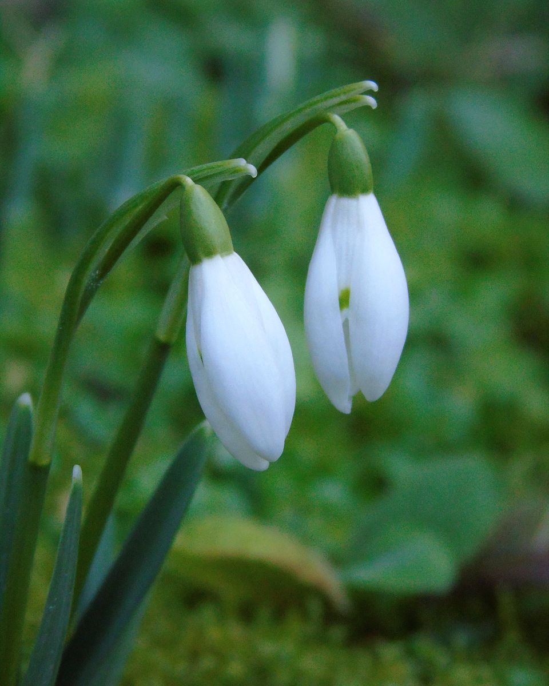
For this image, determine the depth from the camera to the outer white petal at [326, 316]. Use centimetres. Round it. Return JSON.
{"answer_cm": 13}
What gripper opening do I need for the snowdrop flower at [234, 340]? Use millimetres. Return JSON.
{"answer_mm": 10}
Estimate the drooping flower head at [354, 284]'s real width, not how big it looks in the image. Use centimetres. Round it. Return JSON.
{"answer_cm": 1}
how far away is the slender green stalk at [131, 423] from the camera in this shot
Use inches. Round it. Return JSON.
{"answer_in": 6}
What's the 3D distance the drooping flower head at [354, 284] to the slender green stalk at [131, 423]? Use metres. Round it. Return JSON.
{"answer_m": 0.03}
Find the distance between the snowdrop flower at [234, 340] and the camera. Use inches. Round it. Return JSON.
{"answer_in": 5}
